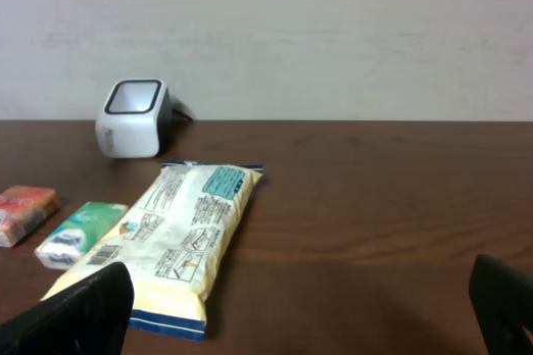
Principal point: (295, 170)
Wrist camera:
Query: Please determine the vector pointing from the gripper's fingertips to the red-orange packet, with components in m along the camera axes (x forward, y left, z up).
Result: (0.233, 0.288, -0.014)
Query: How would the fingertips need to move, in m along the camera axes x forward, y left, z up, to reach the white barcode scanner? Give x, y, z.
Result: (0.370, 0.228, 0.104)
